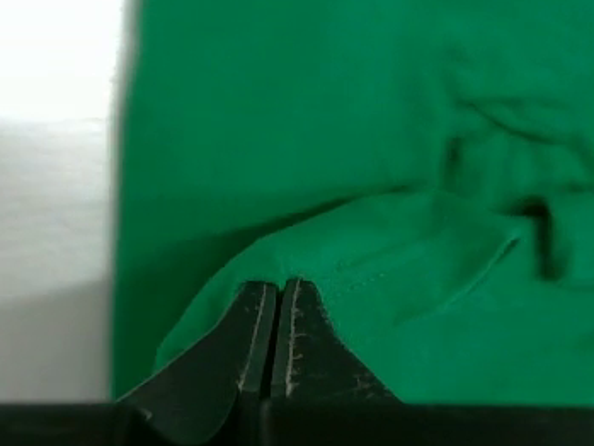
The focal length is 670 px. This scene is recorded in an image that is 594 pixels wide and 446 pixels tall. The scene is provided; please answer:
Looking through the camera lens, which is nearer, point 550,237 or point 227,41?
point 227,41

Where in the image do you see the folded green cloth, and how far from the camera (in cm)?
[456, 26], 21.5 cm

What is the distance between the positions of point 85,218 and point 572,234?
0.559ft

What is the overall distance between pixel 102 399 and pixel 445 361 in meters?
0.118

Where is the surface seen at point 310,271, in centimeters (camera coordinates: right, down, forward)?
(0.4, 1.3, 18.2)

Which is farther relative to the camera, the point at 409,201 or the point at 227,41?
the point at 409,201

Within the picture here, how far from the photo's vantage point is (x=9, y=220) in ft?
0.550

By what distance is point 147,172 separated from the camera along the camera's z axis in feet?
0.591

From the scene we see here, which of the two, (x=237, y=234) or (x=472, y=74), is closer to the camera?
(x=237, y=234)

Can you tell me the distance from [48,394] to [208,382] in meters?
0.114

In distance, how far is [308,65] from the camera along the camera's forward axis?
0.621 ft

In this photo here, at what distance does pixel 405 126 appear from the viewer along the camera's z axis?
0.696ft

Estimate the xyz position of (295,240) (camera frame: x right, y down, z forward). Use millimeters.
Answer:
(0, 5, 185)

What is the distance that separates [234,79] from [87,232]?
0.186 feet

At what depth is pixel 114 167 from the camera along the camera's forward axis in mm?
177

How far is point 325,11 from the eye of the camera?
18.8cm

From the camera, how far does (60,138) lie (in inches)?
6.65

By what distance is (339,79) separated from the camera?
19.6 centimetres
